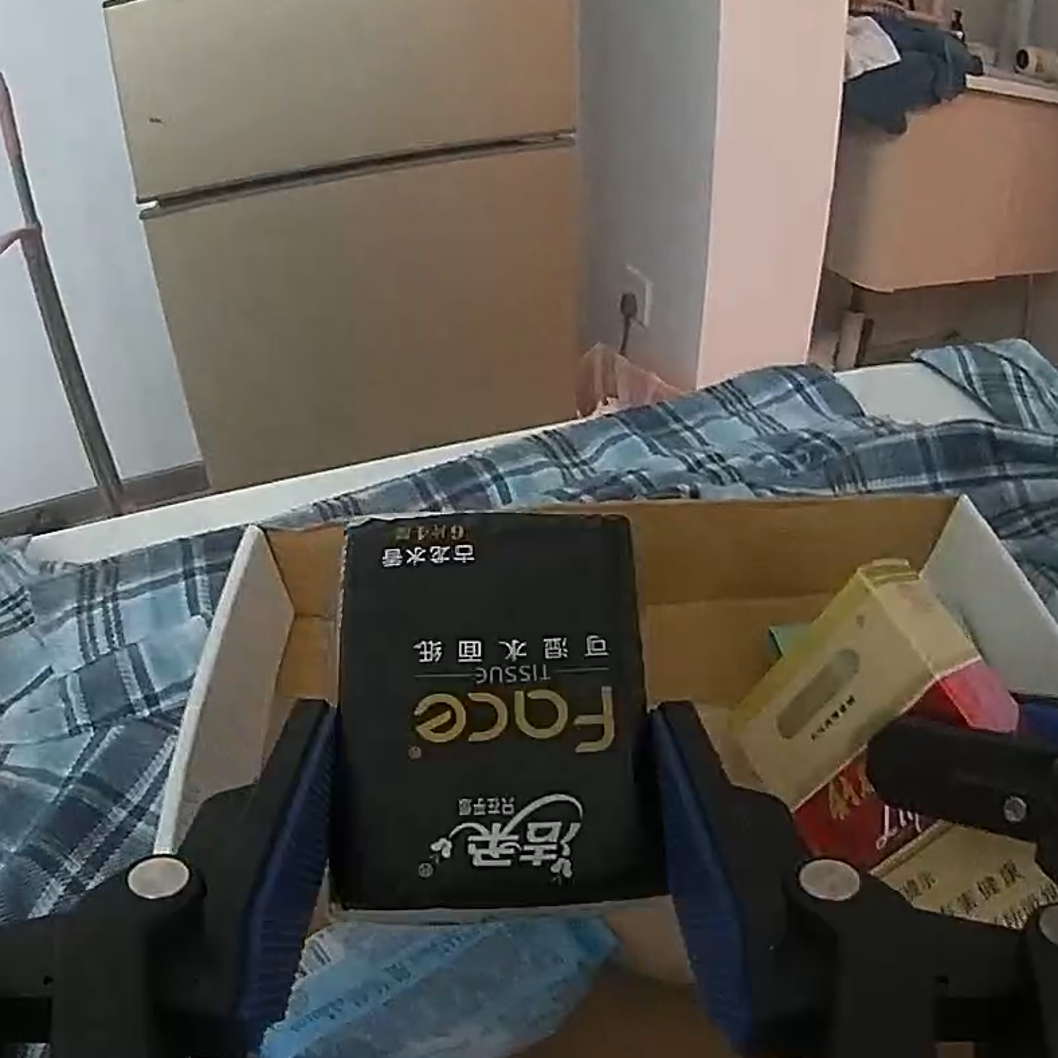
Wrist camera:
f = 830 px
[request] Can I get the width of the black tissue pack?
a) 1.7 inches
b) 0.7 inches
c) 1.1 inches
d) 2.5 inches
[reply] a
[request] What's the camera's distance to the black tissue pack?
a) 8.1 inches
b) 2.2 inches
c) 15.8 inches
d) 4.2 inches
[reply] d
